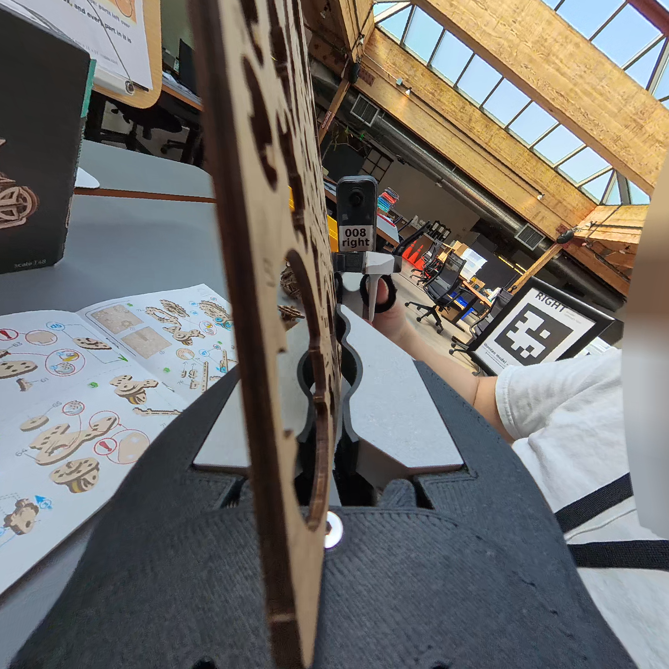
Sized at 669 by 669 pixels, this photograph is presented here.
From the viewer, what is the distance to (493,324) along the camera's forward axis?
0.930 m

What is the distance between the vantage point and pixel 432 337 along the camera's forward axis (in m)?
3.833

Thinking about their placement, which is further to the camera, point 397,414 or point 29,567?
point 29,567

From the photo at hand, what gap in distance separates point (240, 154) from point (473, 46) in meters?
4.993

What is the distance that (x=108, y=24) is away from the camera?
309mm

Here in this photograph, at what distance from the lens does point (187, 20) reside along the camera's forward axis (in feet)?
13.934

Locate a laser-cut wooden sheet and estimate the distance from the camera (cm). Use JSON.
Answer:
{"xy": [268, 253], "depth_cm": 4.1}

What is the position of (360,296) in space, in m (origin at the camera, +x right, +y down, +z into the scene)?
(0.026, -0.038, 0.276)

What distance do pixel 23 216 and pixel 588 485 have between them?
20.64 inches

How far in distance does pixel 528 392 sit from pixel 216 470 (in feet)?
1.399

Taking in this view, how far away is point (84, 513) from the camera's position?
14.3 centimetres

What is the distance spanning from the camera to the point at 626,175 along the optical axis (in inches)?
135.20

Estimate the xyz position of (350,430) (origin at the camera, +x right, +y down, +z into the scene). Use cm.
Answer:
(0.4, 2.5, 7.2)

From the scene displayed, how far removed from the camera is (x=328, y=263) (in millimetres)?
115

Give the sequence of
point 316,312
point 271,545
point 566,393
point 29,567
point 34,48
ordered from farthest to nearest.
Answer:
point 566,393
point 34,48
point 29,567
point 316,312
point 271,545

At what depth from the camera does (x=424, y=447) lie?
2.69 inches

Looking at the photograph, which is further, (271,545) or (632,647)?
(632,647)

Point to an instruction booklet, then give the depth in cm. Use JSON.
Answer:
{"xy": [90, 380], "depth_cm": 18.7}
